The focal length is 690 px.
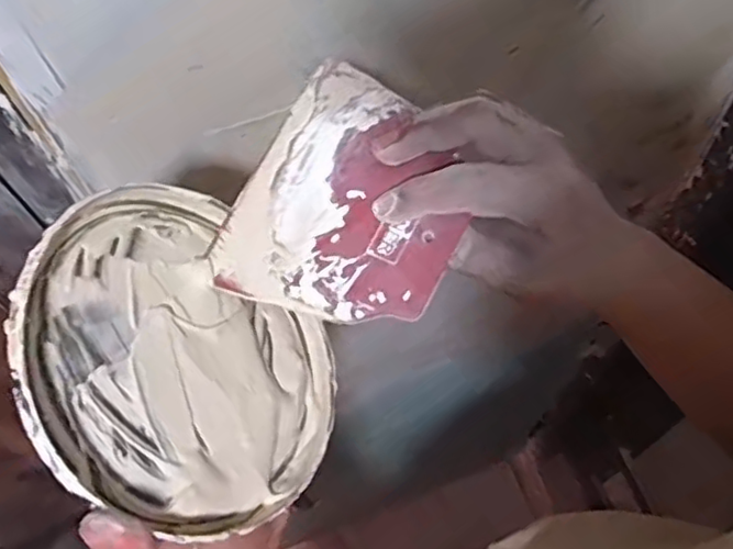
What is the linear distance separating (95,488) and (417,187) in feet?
0.567

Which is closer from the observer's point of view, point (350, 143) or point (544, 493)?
point (350, 143)

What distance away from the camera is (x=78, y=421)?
26.1 cm

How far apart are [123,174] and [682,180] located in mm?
608

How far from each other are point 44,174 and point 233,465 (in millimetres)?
262

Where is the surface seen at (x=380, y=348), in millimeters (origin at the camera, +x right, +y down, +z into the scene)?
(32, 162, 1512)

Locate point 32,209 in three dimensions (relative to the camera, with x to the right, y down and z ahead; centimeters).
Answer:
(-23.3, -4.6, 49.2)

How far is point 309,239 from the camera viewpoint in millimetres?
318

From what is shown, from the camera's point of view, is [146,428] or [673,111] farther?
[673,111]

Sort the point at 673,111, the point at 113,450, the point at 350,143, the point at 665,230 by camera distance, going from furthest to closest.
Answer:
1. the point at 665,230
2. the point at 673,111
3. the point at 350,143
4. the point at 113,450

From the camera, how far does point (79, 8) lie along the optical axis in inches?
14.53

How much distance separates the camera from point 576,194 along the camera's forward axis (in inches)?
12.52

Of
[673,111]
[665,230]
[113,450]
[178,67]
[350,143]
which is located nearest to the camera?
[113,450]

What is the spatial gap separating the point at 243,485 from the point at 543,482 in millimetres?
1592

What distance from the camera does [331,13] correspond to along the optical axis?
41.6cm

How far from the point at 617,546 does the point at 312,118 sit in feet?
1.001

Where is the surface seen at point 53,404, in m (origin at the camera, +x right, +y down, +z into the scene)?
(-0.113, 0.047, 0.255)

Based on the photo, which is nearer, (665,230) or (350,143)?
(350,143)

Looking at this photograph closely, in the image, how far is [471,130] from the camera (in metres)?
0.300

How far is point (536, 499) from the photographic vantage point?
1.761 metres

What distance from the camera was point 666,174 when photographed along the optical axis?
2.540ft

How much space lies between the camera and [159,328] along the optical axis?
0.299 m

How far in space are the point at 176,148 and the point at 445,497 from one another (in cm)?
131.7
